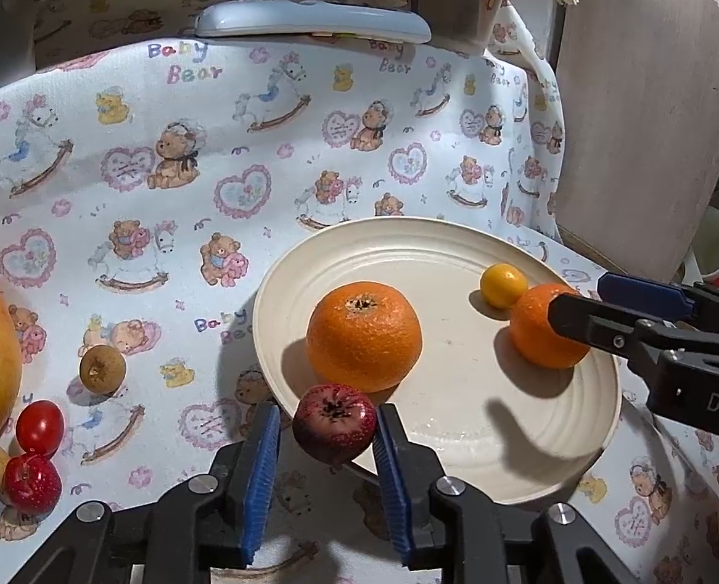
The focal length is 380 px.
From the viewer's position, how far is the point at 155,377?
16.2 cm

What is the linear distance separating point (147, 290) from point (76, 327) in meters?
0.05

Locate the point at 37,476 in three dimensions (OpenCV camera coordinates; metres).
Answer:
(-0.124, 0.071, 0.094)

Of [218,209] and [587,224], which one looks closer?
[218,209]

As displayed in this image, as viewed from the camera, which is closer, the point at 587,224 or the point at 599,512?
the point at 599,512

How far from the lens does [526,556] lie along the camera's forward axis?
61 mm

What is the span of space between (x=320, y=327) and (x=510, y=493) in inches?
4.03

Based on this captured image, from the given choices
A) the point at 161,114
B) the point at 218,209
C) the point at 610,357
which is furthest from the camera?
the point at 218,209

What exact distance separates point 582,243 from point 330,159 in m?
0.29

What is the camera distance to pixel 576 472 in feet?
0.39

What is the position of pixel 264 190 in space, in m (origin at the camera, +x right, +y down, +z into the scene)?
(-0.056, -0.062, 0.218)

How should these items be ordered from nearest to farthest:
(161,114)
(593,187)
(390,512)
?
1. (390,512)
2. (161,114)
3. (593,187)

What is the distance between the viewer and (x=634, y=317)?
0.382 ft

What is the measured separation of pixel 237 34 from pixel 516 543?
0.732 feet

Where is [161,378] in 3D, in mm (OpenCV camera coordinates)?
(-96, 41, 163)

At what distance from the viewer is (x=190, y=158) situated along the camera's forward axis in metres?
0.18

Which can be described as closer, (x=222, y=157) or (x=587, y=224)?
(x=222, y=157)

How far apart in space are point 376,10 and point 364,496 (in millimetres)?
249

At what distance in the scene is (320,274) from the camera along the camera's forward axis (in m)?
0.22

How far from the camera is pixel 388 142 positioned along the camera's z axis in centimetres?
25.9

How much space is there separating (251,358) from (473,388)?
11.1cm

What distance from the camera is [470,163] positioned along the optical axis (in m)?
0.30

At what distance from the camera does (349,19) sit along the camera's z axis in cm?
17.1
